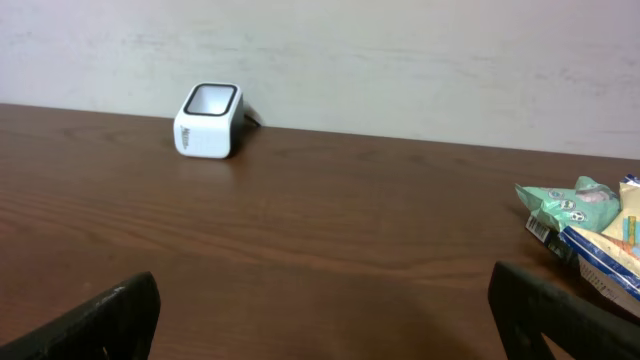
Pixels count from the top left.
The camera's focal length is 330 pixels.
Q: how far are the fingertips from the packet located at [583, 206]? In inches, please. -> around 14.8 inches
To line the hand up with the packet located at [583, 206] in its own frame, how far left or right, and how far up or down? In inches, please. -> 11.1 inches right / 3.9 inches down
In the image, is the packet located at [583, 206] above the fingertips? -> yes
